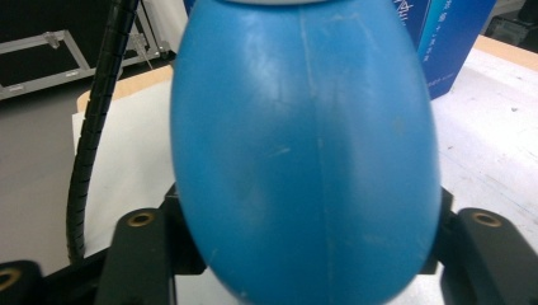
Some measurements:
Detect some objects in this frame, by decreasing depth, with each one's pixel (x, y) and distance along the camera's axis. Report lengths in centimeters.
metal frame: [146, 41]; 146.3 cm
blue box: [443, 33]; 23.0 cm

